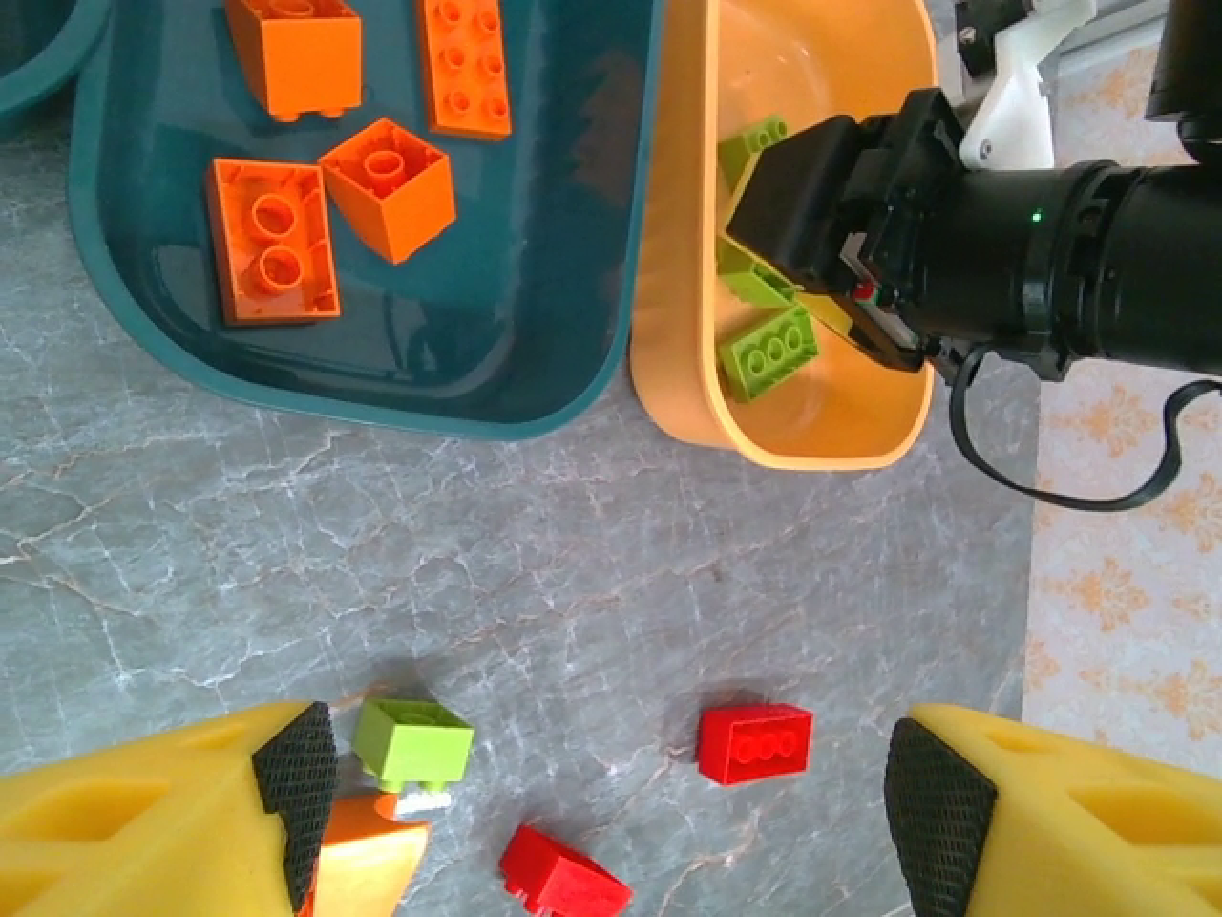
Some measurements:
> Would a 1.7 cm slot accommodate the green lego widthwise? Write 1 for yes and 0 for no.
0
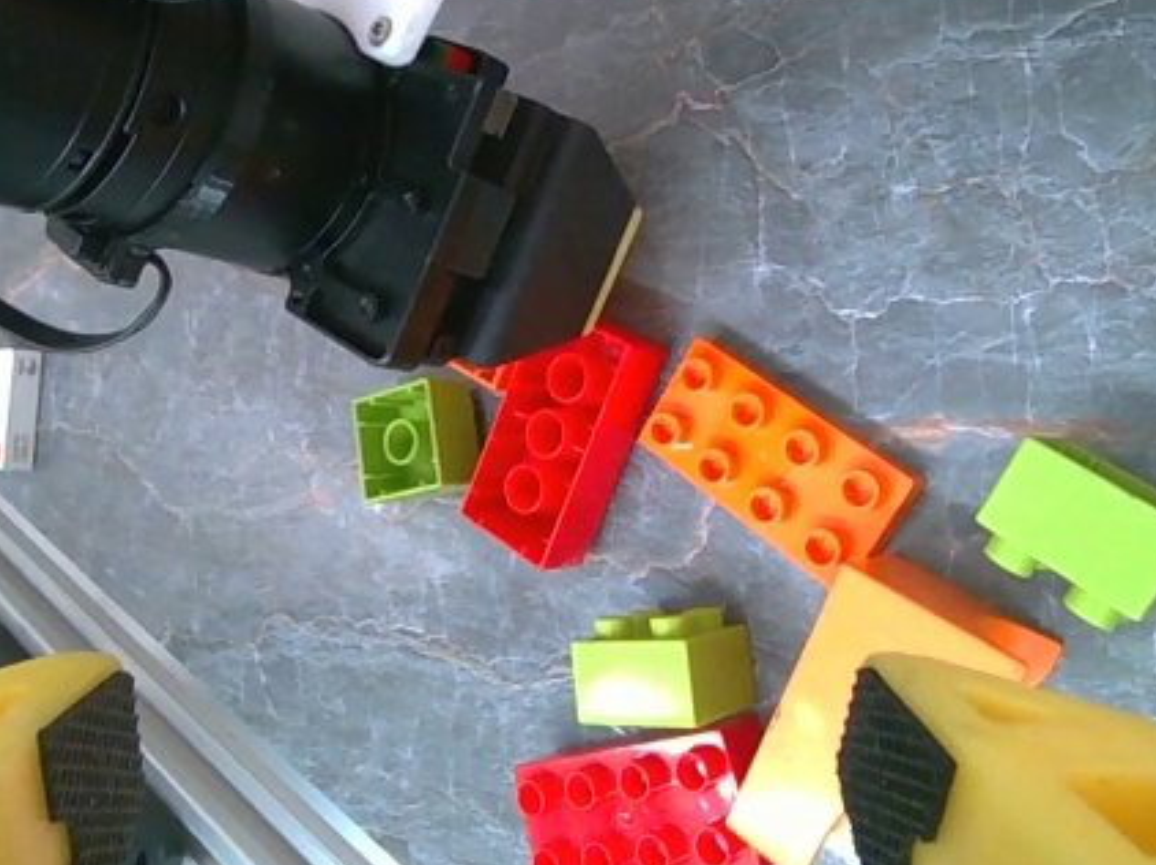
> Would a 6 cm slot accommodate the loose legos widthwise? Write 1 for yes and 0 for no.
1
